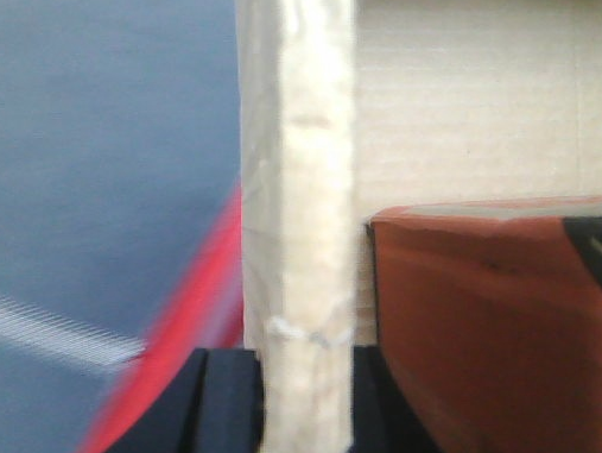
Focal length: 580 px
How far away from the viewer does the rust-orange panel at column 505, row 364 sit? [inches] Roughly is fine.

6

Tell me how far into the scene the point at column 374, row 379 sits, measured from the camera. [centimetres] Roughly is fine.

10

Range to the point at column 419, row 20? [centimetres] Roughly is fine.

26

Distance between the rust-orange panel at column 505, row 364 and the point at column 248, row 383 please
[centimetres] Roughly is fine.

7

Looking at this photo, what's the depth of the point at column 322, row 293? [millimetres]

85

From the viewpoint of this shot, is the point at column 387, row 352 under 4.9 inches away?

no

